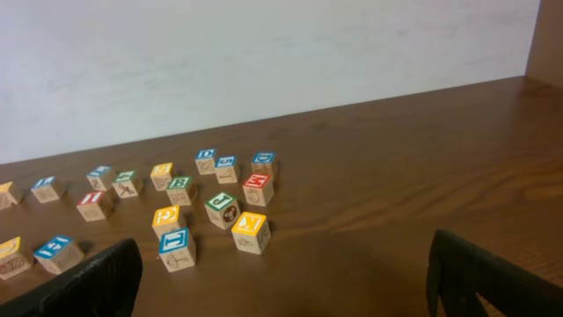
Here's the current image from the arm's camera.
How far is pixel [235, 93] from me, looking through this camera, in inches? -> 23.3 inches
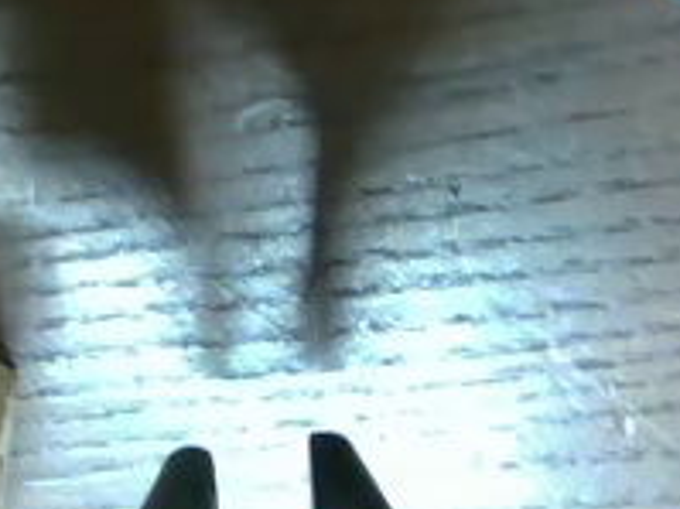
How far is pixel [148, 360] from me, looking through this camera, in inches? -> 4.2 inches
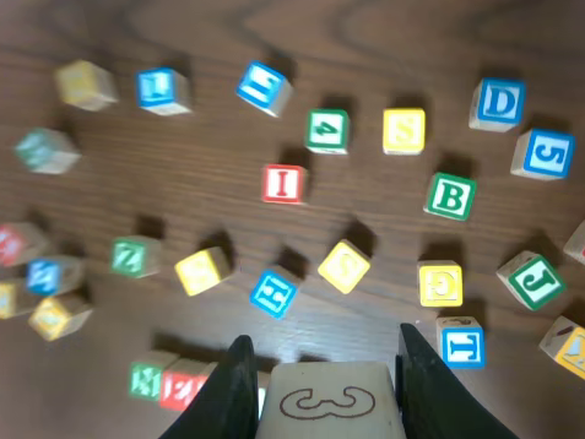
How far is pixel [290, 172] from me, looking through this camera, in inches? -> 12.4 inches
